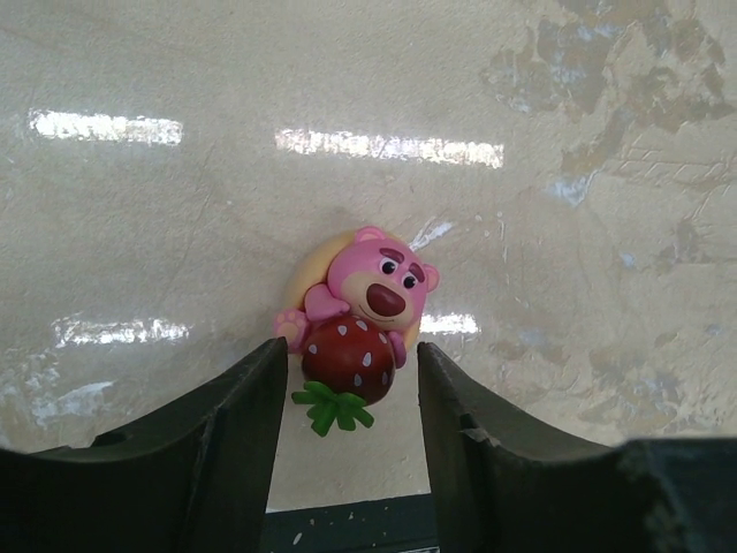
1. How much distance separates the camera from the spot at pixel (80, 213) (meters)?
It's about 0.158 meters away.
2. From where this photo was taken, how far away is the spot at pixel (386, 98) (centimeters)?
Estimated at 17.7 centimeters.
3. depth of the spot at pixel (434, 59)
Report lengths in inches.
Depth: 7.1 inches.
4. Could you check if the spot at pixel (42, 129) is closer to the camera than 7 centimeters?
no
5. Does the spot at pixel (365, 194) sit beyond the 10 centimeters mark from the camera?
yes
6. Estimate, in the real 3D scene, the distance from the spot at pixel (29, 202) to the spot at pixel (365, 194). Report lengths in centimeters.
I'd say 11.9 centimeters.
